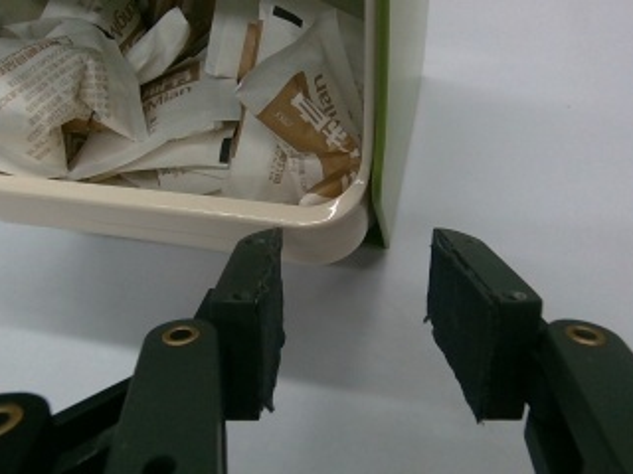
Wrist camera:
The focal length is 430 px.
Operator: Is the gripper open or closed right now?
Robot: Open
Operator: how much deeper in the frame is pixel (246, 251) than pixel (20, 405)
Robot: 2.9cm
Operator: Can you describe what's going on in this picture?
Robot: A robot gripper with two dark jaws is positioned over a plain white surface. Beyond it is a cream-coloured container filled with small white and brown packets, with a green panel along its right side.
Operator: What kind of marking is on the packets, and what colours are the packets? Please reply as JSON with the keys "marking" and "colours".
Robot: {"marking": "printed text", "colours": ["white", "brown"]}
